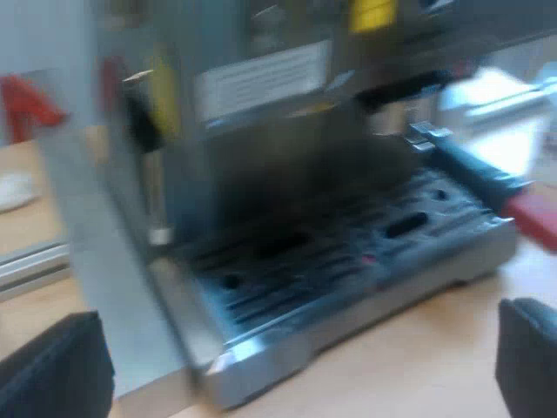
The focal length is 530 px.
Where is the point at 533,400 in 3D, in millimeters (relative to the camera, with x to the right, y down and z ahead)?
(49, 35, 104)

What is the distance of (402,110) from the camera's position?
401 mm

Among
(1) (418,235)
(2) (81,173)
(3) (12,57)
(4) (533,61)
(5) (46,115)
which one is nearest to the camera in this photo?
(1) (418,235)

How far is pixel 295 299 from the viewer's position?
1.345 feet

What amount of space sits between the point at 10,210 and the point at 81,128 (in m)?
0.120

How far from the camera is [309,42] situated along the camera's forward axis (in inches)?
10.54

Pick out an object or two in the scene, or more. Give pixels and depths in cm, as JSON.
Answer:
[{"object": "drip tray", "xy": [348, 261], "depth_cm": 44.1}, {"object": "espresso machine", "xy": [261, 139], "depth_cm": 42.9}, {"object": "metal rail", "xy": [30, 261], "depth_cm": 48.5}]

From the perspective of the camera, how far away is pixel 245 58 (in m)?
0.256

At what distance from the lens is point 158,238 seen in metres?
0.425

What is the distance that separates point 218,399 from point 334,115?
25.0 centimetres

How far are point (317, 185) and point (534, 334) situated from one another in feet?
1.313

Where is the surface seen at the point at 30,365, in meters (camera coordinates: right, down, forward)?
(-0.043, 0.024, 0.091)

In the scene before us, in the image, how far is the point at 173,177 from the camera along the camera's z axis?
0.405 m

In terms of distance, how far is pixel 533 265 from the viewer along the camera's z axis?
51.7 cm

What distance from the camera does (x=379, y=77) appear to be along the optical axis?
1.004ft

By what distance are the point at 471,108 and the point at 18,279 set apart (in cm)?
50.6

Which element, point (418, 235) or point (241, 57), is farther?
point (418, 235)

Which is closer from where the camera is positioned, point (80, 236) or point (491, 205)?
point (491, 205)
